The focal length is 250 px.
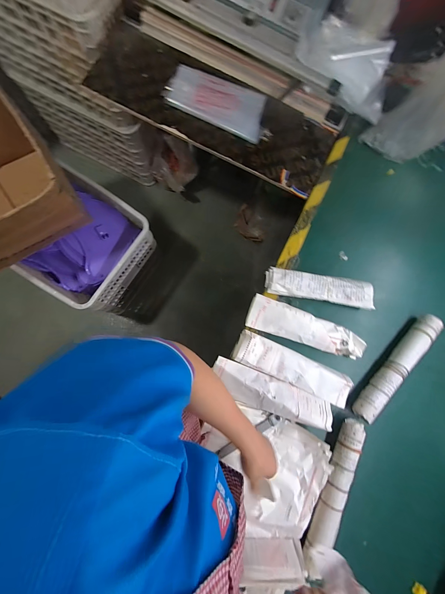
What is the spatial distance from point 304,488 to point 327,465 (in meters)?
0.074

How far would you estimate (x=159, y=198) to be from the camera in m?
1.395

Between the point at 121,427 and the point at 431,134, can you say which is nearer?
the point at 121,427

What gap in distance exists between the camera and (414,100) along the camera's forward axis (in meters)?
0.629

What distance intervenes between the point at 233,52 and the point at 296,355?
88.6cm

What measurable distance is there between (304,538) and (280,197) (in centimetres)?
121.4

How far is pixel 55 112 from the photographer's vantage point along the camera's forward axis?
1.109 metres

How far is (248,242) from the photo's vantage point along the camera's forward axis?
4.346 feet

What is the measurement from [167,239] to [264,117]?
2.415ft

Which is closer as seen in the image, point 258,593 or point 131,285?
point 258,593

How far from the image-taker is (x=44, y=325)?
4.439ft

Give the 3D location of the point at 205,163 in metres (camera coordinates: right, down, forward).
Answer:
(-0.092, -0.709, 1.337)

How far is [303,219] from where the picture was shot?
0.680m

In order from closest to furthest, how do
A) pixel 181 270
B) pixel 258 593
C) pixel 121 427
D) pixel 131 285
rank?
pixel 121 427 < pixel 258 593 < pixel 131 285 < pixel 181 270

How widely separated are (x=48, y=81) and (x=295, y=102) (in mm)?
938

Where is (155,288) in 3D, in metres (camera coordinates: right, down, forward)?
(-0.337, -0.044, 1.273)

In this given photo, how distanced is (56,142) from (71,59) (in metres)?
0.673

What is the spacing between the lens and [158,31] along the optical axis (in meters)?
0.721

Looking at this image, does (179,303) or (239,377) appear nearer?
(239,377)

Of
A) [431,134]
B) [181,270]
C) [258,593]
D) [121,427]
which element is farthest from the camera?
[181,270]

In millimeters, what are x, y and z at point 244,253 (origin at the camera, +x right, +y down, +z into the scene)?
(113, -228, 1319)

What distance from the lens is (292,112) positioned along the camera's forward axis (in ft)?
2.344

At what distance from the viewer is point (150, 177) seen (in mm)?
1318
